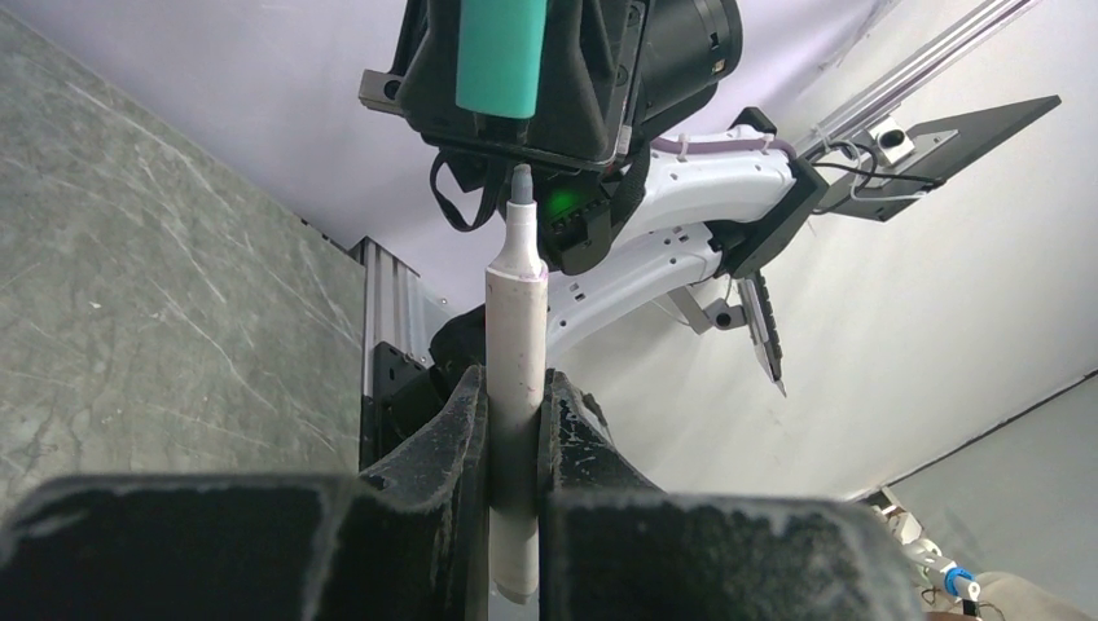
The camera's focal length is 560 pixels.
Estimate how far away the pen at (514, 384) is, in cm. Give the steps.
Real size ≈ 1.2 cm
Edge pixels: (486, 384), (544, 384)
Size in pixels = 544 - 486 = 58 px
Distance = focal length × real size / size in pixels = 560 × 1.2 / 58 = 11.6 cm
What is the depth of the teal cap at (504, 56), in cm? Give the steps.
Real size ≈ 1.3 cm
Edge pixels: (458, 53), (540, 60)
Size in pixels = √((540 - 458)² + (60 - 53)²) = 82 px
Distance = focal length × real size / size in pixels = 560 × 1.3 / 82 = 8.9 cm
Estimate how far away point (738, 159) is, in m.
0.392
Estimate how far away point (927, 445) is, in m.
2.076
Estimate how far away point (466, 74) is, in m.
0.086
